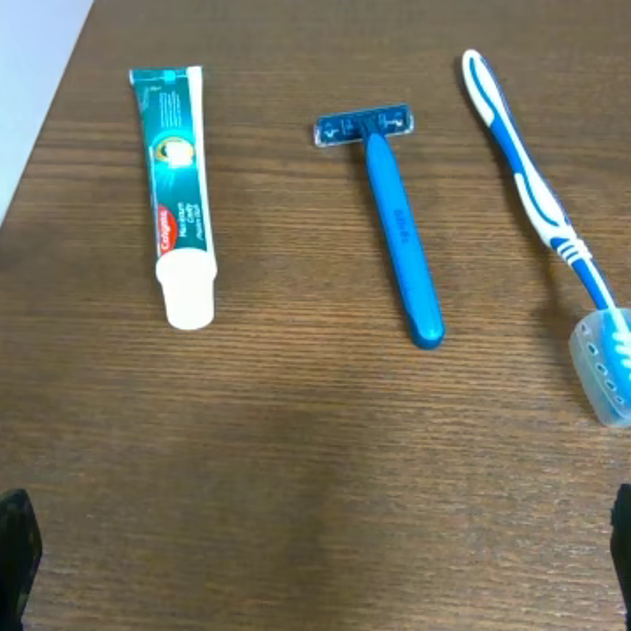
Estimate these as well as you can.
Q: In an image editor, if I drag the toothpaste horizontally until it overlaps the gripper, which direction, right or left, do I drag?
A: right
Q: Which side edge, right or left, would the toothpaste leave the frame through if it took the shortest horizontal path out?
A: left
